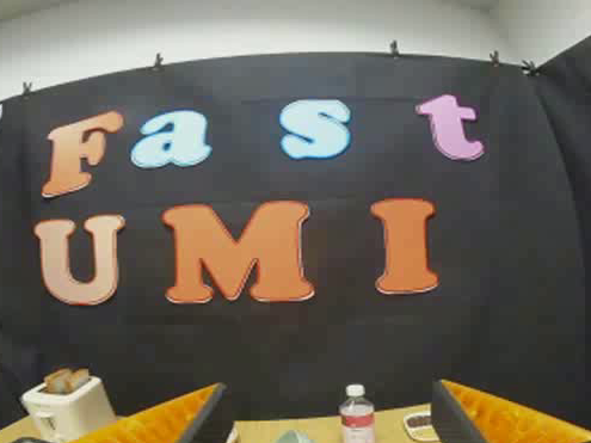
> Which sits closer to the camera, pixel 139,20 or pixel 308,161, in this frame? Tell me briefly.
Between pixel 139,20 and pixel 308,161, the one that comes first in depth is pixel 308,161.
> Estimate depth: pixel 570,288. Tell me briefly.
From the viewpoint of this photo, pixel 570,288 is 831 millimetres away.
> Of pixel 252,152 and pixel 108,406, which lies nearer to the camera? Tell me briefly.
Comparing pixel 252,152 and pixel 108,406, the smaller distance from the camera belongs to pixel 108,406.
